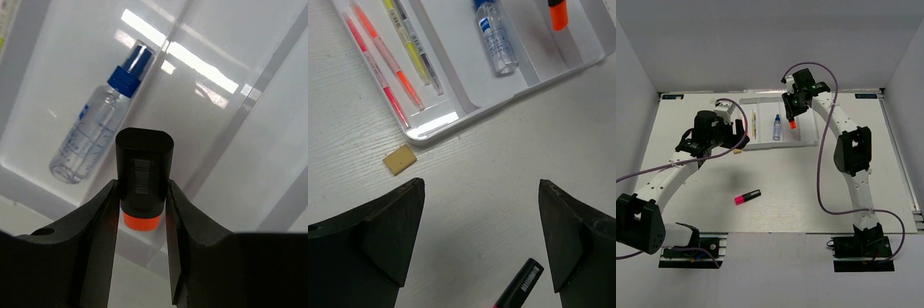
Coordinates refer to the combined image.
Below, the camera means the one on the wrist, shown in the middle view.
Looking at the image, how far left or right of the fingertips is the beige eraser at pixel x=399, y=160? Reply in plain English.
Taken left-right from the claw, the beige eraser at pixel x=399, y=160 is located 3.8 inches to the left.
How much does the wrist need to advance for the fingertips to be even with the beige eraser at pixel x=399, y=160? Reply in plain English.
The approach depth from the fingertips to the beige eraser at pixel x=399, y=160 is about 3.8 inches.
